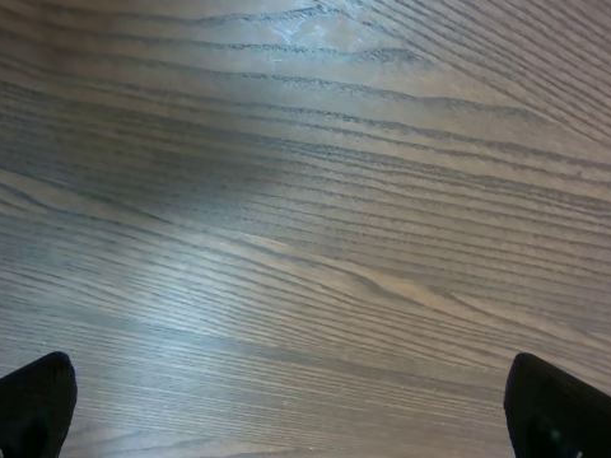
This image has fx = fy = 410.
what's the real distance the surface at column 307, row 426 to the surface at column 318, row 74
The real-world distance between the surface at column 307, row 426 and the surface at column 318, row 74 is approximately 25.2 centimeters.
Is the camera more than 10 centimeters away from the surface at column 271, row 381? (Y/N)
Y
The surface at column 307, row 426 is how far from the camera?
The distance from the camera to the surface at column 307, row 426 is 31.3 centimeters.
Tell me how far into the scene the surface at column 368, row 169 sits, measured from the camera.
Seen from the camera, the surface at column 368, row 169 lies at a depth of 23.1 centimeters.
